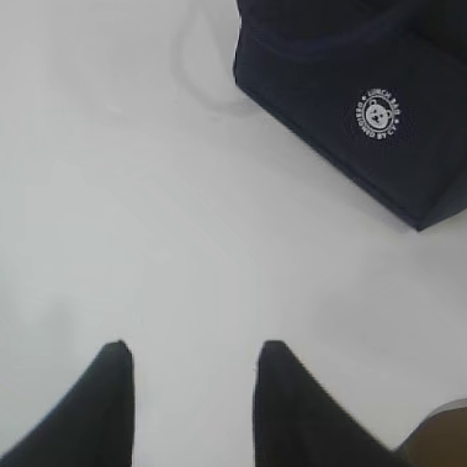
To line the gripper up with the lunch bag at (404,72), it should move 5.3 inches to the right and 1.0 inches up.
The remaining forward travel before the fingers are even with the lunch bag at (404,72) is 11.5 inches.
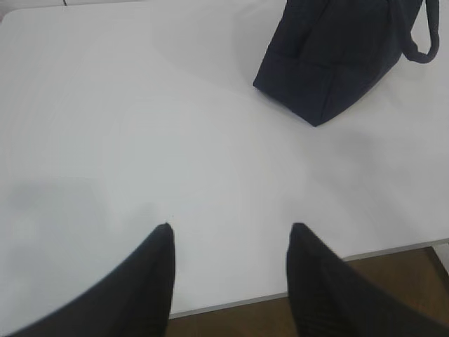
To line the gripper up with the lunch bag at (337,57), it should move 5.5 inches to the right and 1.3 inches up.
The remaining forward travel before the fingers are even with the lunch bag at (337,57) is 14.1 inches.
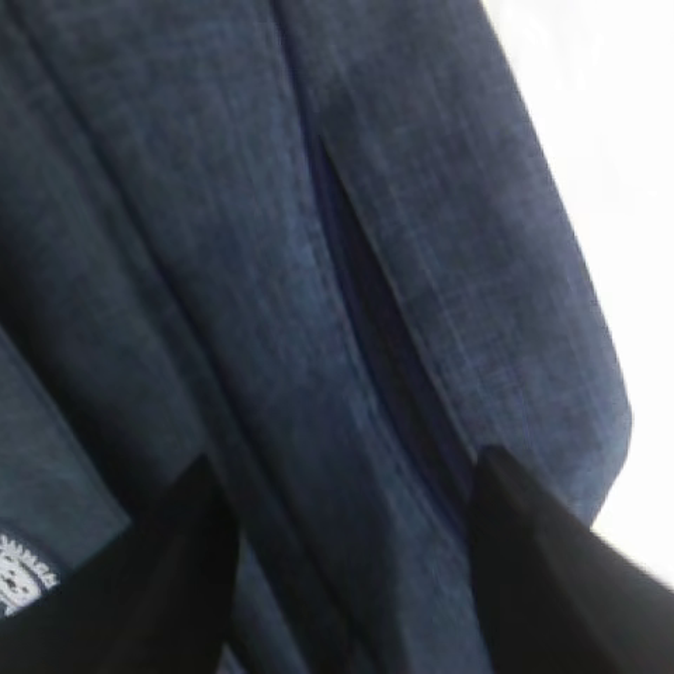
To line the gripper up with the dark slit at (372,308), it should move 0.1 inches to the right and 1.3 inches up.
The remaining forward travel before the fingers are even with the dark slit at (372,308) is 0.3 inches.
